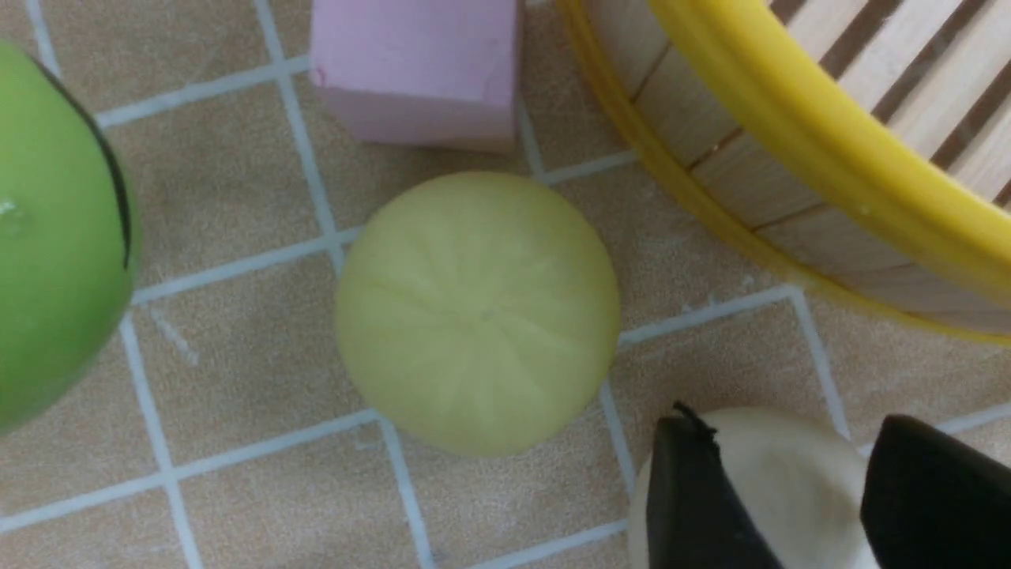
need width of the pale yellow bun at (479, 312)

5.4 centimetres.

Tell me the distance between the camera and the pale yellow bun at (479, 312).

12.5 centimetres.

